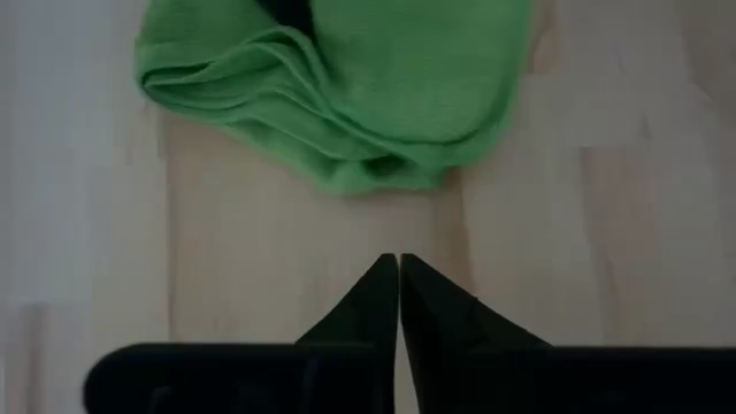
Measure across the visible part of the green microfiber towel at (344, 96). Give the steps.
Physical size ≈ 15.6 cm
Endpoints: (148, 96), (513, 96)
Size in pixels = 513 − 148 = 365 px
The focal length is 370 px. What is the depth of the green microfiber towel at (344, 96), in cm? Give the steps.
Depth = focal length × physical size ÷ size in pixels = 370 × 15.6 ÷ 365 = 15.8 cm
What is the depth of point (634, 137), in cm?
14.8
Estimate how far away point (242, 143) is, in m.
0.176
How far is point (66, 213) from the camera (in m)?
0.189
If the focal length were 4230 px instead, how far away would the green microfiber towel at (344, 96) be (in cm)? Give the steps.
Depth = focal length × physical size ÷ size in pixels = 4230 × 15.6 ÷ 365 = 180.8 cm
